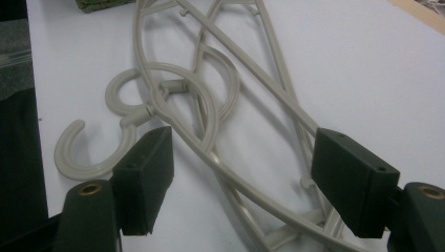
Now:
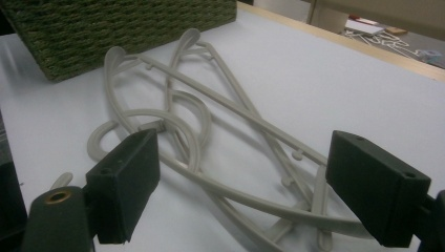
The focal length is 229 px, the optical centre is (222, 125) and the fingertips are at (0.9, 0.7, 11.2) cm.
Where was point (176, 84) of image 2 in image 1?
[210, 39]
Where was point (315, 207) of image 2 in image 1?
[330, 223]
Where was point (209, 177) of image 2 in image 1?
[223, 158]
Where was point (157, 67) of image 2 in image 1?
[193, 15]
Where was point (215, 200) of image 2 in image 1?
[224, 187]
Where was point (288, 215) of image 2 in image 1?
[296, 225]
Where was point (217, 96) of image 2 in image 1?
[252, 64]
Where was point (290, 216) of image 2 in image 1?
[298, 227]
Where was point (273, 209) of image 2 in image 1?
[282, 214]
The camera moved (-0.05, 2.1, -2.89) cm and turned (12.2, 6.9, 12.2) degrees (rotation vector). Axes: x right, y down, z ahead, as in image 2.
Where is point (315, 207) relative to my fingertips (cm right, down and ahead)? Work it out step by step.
Match in image 1: (330, 223)
Lens distortion: small
Without the rotation = (330, 223) rotated by (-12.2, -6.9, -12.2) degrees = (332, 254)
Disparity in y = 254 - 207 = 47 px
Pixels from centre = 254 - 125 = 129 px
Depth = (focal length × move down - pixels from centre × move ahead) / disparity = (229 × 2.1 - 129 × (-2.89)) / 47 = (480.9 - (-372.81)) / 47 = 853.71 / 47 = 18.2 cm
Right of the camera = (x - centre x) × depth / focal length = (315 - 222) × 18.2 / 229 = 7.4 cm
Down from the camera = (y - centre y) × depth / focal length = (207 - 125) × 18.2 / 229 = 6.5 cm
From the fingertips = (right, down, depth) - fingertips = (7.4, 6.5, 18.2) - (0.9, 0.7, 11.2) = (6.5, 5.8, 7.0) cm
Between the fingers? no
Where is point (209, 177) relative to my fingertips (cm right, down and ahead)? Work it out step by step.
Match in image 1: (223, 158)
Lens distortion: small
Without the rotation = (223, 158) rotated by (-12.2, -6.9, -12.2) degrees = (208, 212)
Disparity in y = 212 - 177 = 35 px
Pixels from centre = 212 - 125 = 87 px
Depth = (focal length × move down - pixels from centre × move ahead) / disparity = (229 × 2.1 - 87 × (-2.89)) / 35 = (480.9 - (-251.43)) / 35 = 732.33 / 35 = 20.9 cm
Right of the camera = (x - centre x) × depth / focal length = (209 - 222) × 20.9 / 229 = -1.2 cm
Down from the camera = (y - centre y) × depth / focal length = (177 - 125) × 20.9 / 229 = 4.7 cm
From the fingertips = (right, down, depth) - fingertips = (-1.2, 4.7, 20.9) - (0.9, 0.7, 11.2) = (-2.1, 4.0, 9.7) cm
Between the fingers? no
